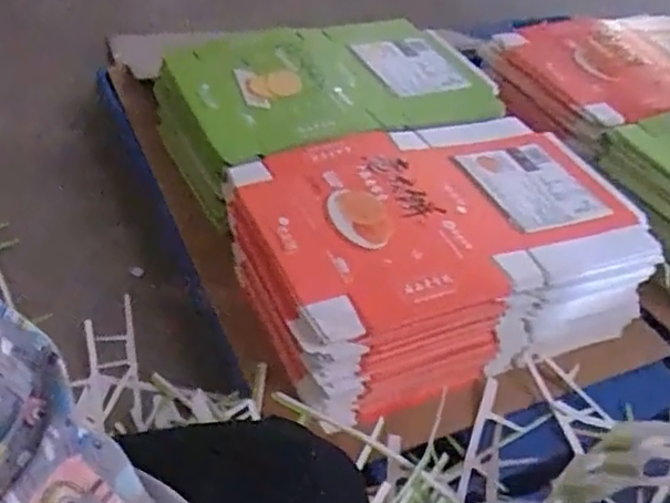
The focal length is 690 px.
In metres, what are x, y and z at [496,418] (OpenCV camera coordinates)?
(0.189, 0.195, 0.818)

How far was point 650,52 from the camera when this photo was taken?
1175mm

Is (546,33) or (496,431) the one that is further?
(546,33)

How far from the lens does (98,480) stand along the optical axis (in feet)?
1.049

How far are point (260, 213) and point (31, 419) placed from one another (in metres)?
0.507

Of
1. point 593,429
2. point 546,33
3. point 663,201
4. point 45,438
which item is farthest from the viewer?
point 546,33

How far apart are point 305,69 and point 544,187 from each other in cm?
42.3

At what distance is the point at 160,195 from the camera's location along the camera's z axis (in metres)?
1.200

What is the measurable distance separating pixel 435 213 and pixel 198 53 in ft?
1.830

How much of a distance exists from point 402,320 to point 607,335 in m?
0.337

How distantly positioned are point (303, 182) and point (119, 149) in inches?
25.99

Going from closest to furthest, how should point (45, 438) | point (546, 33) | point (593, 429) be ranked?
point (45, 438), point (593, 429), point (546, 33)

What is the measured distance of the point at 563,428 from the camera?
0.822 metres

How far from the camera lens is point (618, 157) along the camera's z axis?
109.1 cm

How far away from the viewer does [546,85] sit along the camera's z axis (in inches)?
50.21

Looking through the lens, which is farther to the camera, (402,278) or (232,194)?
(232,194)

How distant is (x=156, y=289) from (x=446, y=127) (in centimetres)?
56.8

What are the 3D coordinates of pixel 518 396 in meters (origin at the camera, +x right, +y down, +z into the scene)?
(0.224, 0.177, 0.855)

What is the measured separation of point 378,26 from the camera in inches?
47.52

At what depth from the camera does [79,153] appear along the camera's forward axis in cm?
138.1

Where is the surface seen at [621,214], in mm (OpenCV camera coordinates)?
(354, -46, 874)

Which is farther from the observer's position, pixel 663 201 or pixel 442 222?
pixel 663 201

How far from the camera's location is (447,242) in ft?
2.574
